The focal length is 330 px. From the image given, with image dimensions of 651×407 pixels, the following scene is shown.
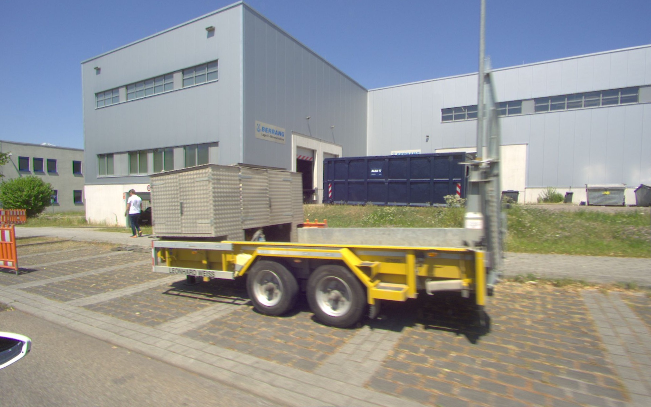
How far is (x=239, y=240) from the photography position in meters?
5.23

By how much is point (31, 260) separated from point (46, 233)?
8847mm

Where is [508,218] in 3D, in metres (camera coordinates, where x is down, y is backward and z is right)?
(0.09, -3.37, 1.84)

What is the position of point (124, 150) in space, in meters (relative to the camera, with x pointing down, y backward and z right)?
(-4.40, -25.58, -15.50)

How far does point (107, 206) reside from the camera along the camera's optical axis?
2691cm

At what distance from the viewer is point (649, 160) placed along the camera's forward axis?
79.0 feet

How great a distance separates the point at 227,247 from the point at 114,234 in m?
12.8

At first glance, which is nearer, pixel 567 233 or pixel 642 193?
pixel 567 233

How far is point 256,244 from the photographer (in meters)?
5.82

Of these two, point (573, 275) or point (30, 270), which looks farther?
point (30, 270)

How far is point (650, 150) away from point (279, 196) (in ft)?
99.6

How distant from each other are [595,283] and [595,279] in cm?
19

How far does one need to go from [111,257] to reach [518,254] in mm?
10671

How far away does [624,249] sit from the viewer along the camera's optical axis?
7314 mm

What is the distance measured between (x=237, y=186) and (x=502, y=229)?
3.78 metres

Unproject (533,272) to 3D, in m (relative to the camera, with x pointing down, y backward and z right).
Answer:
(1.08, -5.91, 3.69)

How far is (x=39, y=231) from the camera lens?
1775cm

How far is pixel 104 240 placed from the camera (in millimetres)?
12402

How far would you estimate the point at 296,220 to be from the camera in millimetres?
6848

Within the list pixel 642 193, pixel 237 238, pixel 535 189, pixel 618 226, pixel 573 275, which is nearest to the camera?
pixel 237 238

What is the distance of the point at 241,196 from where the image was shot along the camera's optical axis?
533 centimetres

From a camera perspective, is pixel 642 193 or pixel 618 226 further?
pixel 642 193

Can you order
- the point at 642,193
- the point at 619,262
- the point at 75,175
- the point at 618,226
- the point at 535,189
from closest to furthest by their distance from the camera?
the point at 619,262
the point at 618,226
the point at 642,193
the point at 535,189
the point at 75,175
